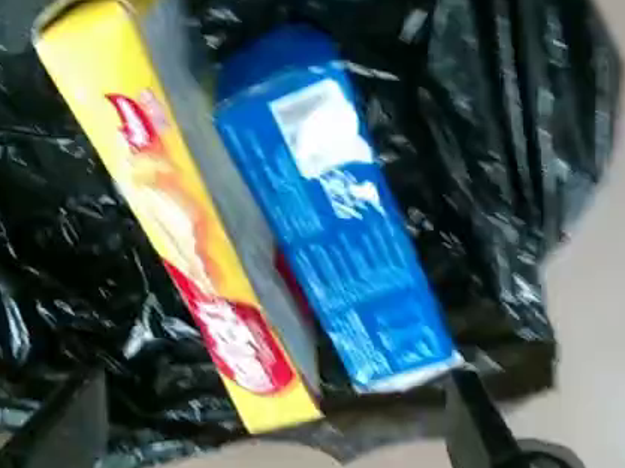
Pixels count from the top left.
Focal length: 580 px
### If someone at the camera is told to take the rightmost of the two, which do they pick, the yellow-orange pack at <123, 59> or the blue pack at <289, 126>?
the blue pack

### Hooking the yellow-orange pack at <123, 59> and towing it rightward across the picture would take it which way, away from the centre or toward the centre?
toward the centre

